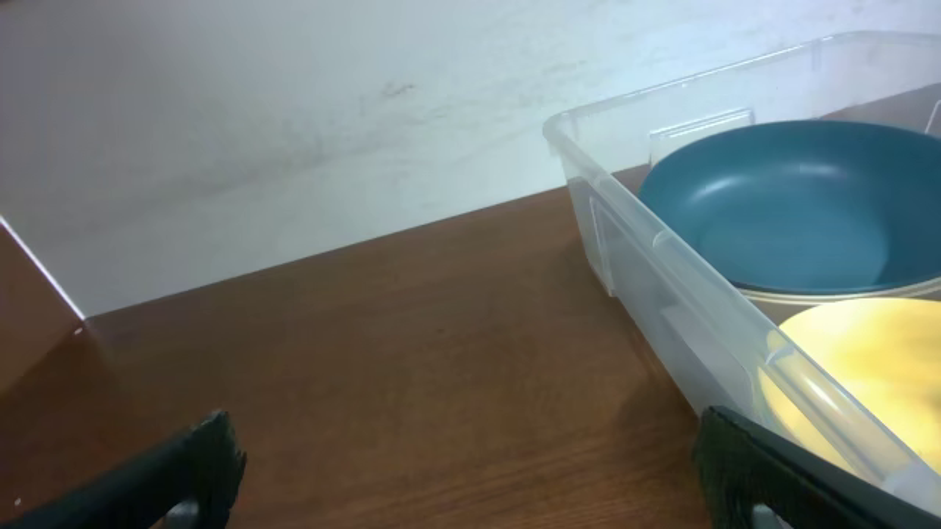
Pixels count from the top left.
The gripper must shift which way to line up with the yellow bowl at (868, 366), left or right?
Right

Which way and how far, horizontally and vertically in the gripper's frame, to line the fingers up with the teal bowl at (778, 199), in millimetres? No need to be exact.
Right by 252mm, then down by 50mm

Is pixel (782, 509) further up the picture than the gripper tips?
No

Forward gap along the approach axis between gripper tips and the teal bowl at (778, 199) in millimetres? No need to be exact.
Approximately 304mm

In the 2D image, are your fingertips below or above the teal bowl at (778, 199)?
Below

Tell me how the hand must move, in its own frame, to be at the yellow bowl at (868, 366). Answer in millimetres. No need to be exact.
Right by 204mm, then down by 81mm, then forward by 125mm

